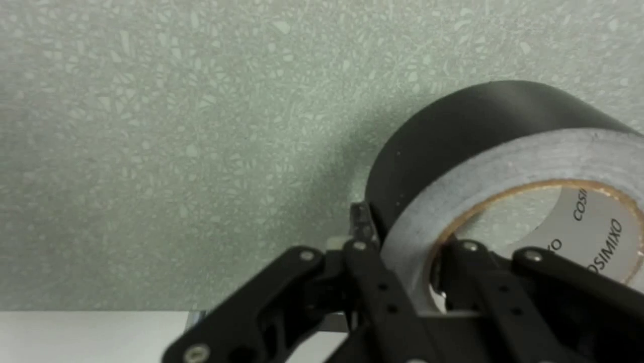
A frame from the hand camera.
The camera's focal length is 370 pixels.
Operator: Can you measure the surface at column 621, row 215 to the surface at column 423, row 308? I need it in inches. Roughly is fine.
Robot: Approximately 4 in
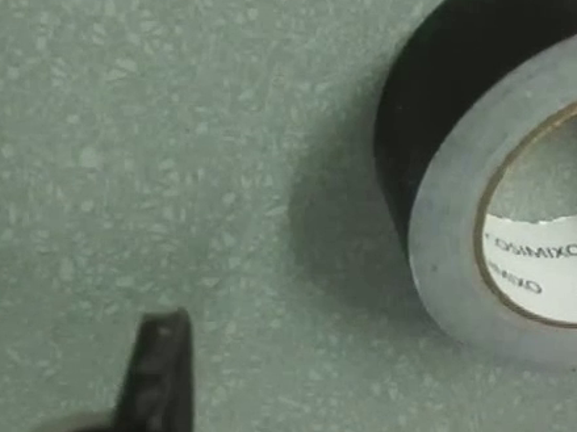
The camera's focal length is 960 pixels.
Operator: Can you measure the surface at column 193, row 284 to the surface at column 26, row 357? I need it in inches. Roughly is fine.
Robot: Approximately 3 in
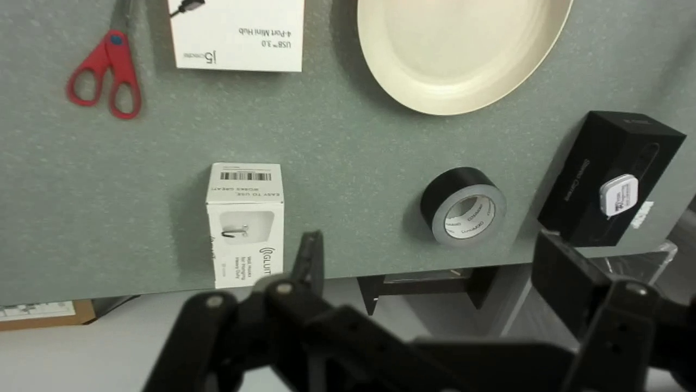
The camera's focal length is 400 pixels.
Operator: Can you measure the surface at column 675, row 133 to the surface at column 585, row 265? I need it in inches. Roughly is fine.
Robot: Approximately 23 in
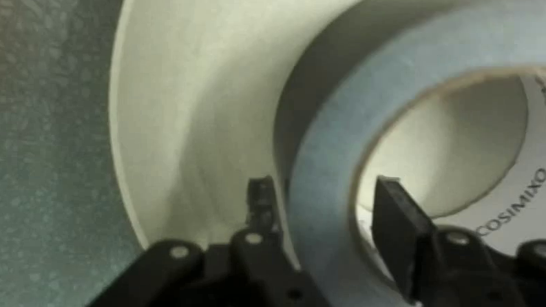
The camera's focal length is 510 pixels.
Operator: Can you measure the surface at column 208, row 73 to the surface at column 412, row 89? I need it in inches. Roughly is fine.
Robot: Approximately 3 in
